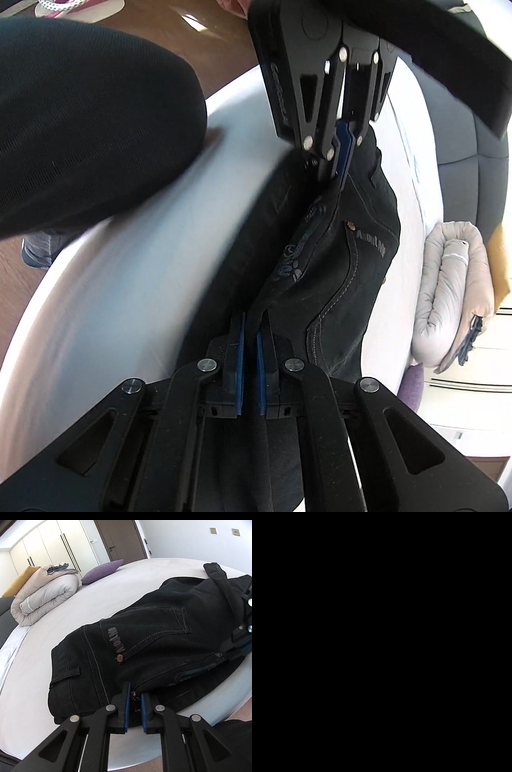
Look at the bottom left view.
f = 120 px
distance from camera to the white bed at pixel (x=124, y=576): 65.5 cm.
pixel (x=138, y=616) depth (from camera): 18.6 cm.
the rolled duvet at pixel (x=45, y=598) or the purple cushion at pixel (x=101, y=571) nearer camera: The rolled duvet.
deeper object, pixel (x=213, y=678) vs pixel (x=38, y=690): Pixel (x=38, y=690).
